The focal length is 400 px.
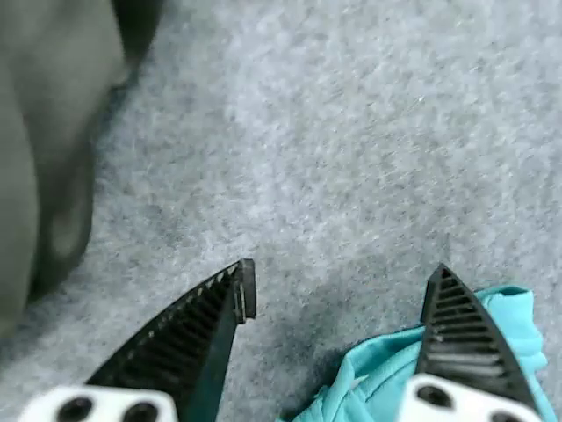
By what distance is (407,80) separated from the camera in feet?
0.49

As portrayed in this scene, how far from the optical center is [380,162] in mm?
154

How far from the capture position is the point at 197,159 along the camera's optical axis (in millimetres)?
142

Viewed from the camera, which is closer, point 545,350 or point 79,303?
point 79,303

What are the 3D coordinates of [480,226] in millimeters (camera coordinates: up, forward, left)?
(-8, 167, -87)

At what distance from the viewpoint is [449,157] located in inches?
6.23

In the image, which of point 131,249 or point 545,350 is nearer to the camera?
point 131,249

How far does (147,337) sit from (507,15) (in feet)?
0.55

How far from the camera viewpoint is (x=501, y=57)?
0.15 meters

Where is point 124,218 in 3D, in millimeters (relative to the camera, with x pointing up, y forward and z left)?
(-4, 141, 51)

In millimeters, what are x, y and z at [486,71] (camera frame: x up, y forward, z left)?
(52, 155, -84)

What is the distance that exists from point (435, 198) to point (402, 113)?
0.120 ft

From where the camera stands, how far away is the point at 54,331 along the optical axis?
0.14 metres

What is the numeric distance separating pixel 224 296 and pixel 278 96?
73mm

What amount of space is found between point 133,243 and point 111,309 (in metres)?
0.03

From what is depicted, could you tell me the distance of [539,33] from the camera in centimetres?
15.7

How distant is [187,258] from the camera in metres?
0.15

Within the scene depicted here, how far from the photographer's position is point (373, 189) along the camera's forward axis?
0.16 m

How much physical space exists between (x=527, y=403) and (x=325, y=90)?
0.362 feet

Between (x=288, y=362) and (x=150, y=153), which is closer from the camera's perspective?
(x=150, y=153)

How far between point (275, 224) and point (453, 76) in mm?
88
